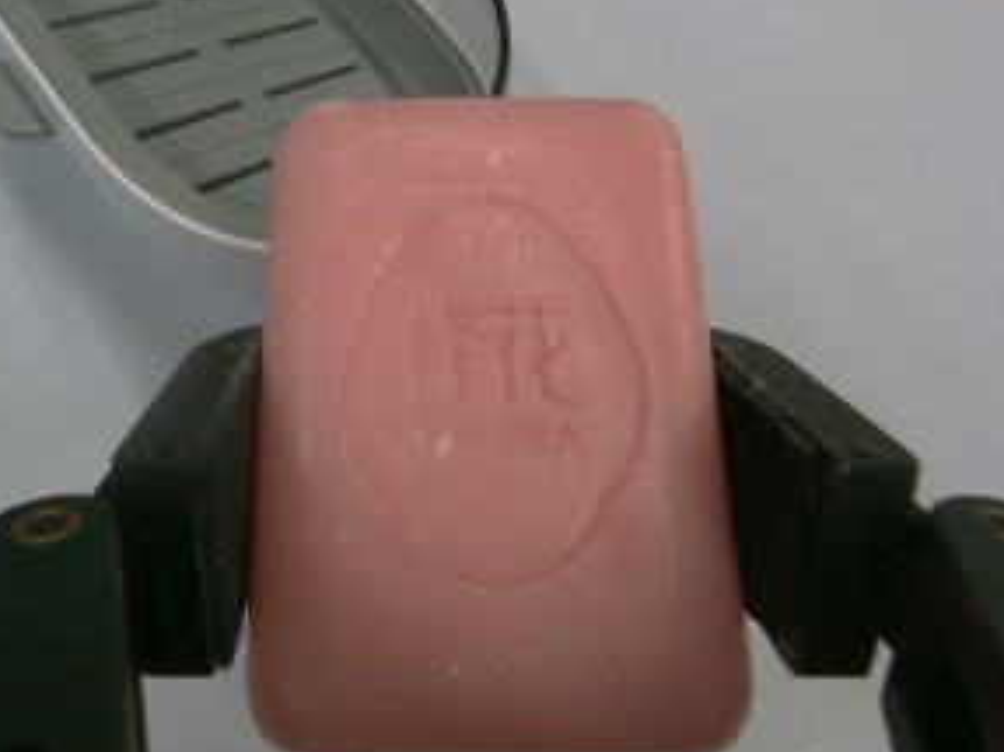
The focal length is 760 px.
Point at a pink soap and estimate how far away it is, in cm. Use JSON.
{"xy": [502, 620], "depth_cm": 6.9}
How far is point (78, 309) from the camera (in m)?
0.18
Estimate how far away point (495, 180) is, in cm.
7.9
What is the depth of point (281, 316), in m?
0.08
